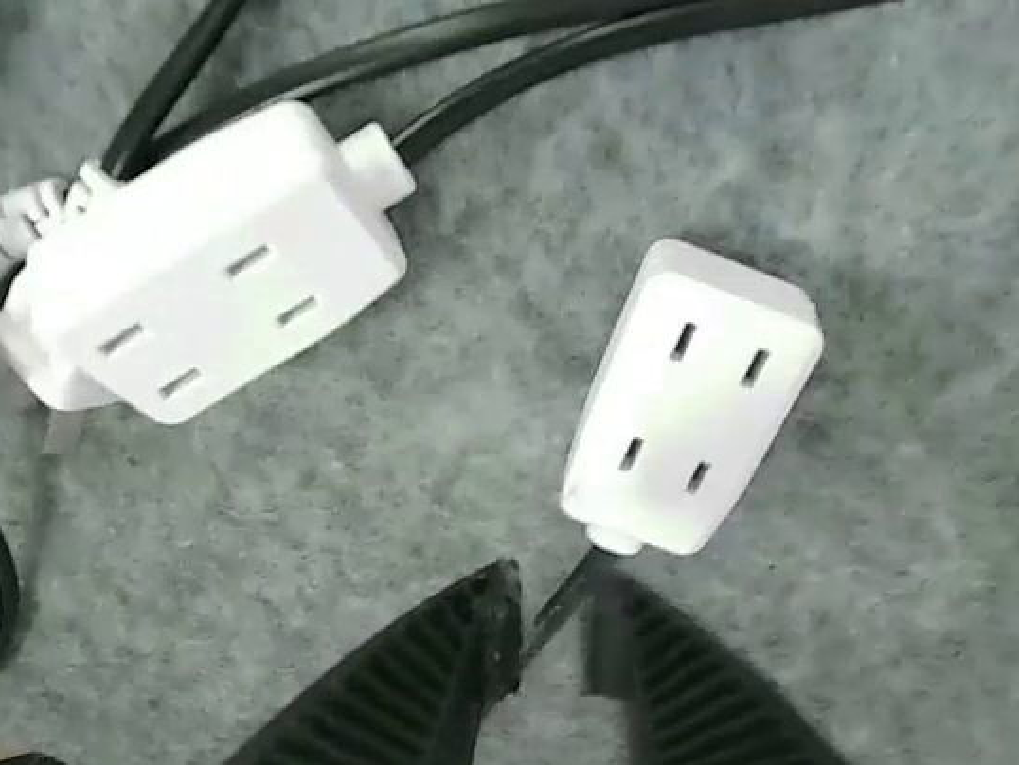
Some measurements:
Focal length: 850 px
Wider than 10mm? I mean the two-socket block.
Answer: yes
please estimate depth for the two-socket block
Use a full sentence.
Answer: From the lens, the two-socket block is about 139mm away.
